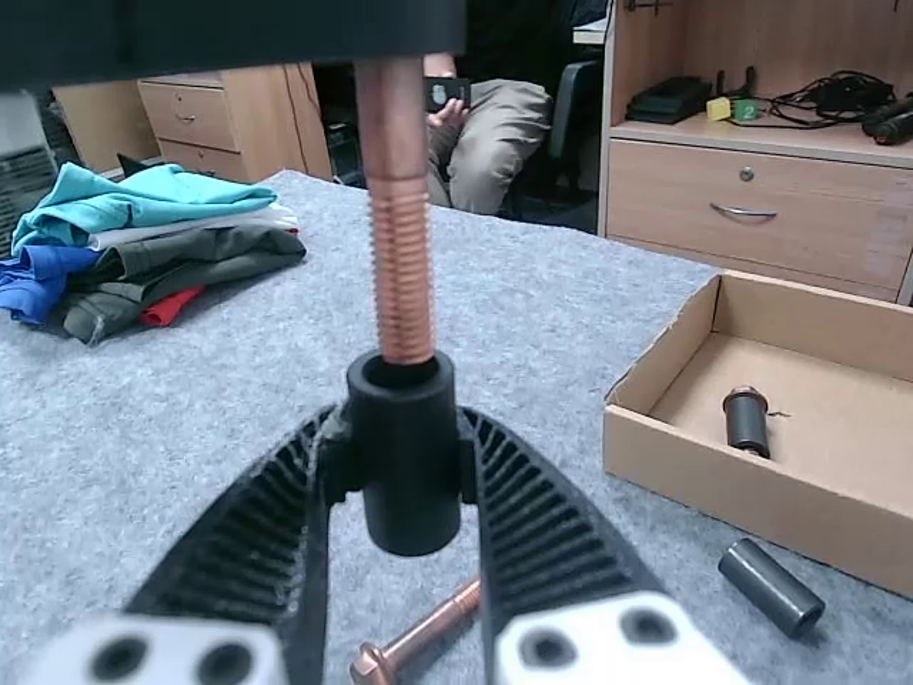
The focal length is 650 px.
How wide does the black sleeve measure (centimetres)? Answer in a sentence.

In reality, the black sleeve is 2.0 centimeters wide.

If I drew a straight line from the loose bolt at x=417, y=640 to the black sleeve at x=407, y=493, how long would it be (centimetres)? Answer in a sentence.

Measured point to point, the loose bolt and the black sleeve are 14.8 centimeters apart.

